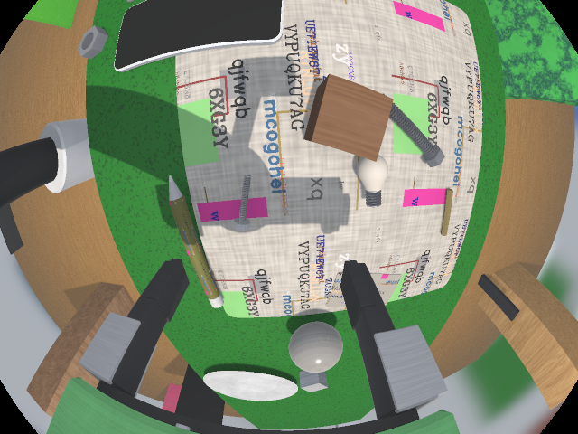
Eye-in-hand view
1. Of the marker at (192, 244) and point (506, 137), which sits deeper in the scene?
point (506, 137)
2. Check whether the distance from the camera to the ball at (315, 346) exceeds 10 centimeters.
yes
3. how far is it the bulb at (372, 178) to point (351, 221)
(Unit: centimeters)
roughly 5.3 centimeters
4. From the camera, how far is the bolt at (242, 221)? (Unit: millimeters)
roughly 170 millimeters
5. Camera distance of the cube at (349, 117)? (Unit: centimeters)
roughly 10.9 centimeters
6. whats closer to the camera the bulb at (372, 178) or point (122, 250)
the bulb at (372, 178)
